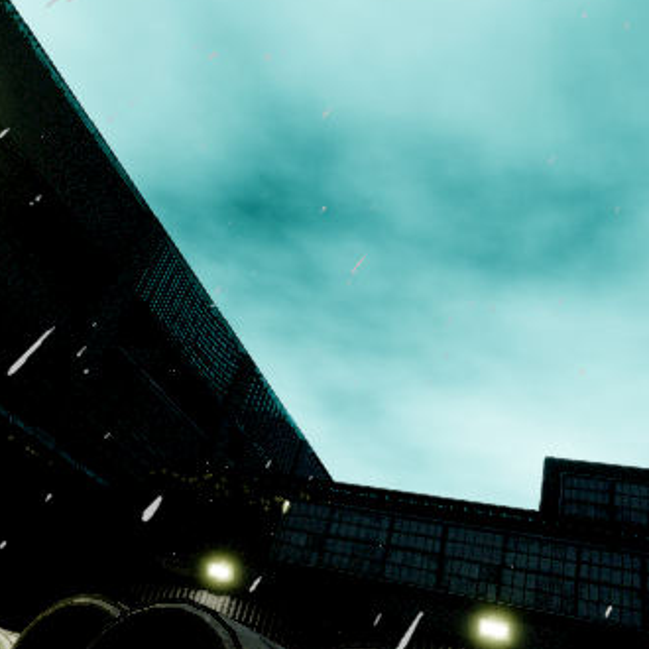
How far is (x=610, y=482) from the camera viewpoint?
15818 mm

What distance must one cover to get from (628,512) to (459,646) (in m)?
6.30

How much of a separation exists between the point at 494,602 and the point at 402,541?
2.29m

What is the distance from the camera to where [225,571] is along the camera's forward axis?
13.8 metres

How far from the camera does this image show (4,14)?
15.3 m

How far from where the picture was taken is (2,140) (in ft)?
50.0

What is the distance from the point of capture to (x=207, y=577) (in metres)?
14.0

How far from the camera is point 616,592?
38.2ft

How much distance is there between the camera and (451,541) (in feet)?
43.0

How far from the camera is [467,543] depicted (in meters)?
13.0

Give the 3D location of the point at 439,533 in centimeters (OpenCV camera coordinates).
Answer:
(252, 459, 1329)

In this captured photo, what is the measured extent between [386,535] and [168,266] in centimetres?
1206

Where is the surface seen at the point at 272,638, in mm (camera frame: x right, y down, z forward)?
(-1069, 6629, 12817)

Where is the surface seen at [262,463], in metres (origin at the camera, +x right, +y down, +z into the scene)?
(-2.78, 6.47, 28.53)

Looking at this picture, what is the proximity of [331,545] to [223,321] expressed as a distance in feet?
40.6

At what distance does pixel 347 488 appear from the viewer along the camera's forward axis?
14.2 metres
